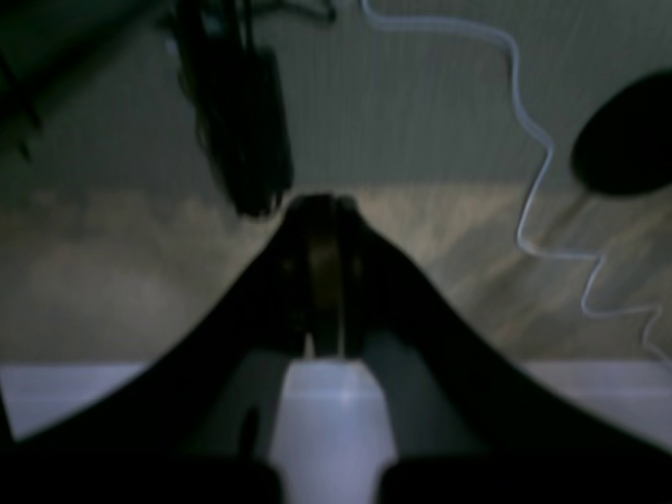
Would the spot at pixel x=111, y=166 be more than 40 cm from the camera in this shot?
Yes

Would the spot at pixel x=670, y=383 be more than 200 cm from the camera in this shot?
No

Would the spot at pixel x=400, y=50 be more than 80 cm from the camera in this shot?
No

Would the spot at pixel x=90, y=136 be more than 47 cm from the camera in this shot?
Yes

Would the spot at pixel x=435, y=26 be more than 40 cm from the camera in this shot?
Yes

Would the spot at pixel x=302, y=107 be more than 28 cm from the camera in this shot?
Yes

